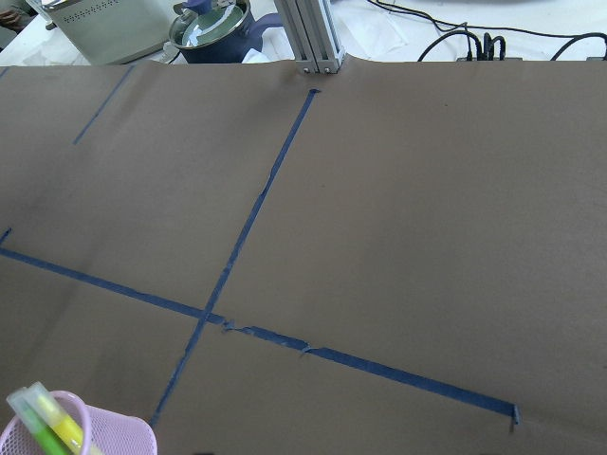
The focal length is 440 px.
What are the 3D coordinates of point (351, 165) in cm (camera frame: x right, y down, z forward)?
(5.6, -7.3, 52.5)

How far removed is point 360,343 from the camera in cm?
40.7

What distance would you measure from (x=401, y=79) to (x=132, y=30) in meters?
0.661

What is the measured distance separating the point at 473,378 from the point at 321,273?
0.571 ft

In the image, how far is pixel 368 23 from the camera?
822 mm

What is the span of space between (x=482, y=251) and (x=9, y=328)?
571mm

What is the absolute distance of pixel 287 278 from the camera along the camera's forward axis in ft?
1.538

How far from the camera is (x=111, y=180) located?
2.145 feet

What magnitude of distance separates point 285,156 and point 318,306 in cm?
21.6

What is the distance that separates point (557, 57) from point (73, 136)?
76.8cm

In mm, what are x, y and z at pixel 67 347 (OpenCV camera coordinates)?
(-276, 142, 510)

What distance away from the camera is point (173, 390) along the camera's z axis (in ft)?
1.443

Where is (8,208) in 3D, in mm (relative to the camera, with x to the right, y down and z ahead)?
(-474, -29, 699)

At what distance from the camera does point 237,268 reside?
0.495m

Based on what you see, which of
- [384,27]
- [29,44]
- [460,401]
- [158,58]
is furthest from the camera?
[29,44]

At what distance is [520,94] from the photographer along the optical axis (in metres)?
0.504

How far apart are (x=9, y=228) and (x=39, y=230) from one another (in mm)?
68

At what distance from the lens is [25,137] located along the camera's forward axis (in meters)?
0.803

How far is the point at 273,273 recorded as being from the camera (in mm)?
477

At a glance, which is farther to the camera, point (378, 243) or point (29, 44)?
point (29, 44)

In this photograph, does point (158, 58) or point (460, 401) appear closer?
point (460, 401)

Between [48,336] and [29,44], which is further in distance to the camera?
[29,44]

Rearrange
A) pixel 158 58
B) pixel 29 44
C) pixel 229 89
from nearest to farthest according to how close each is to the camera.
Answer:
pixel 229 89, pixel 158 58, pixel 29 44
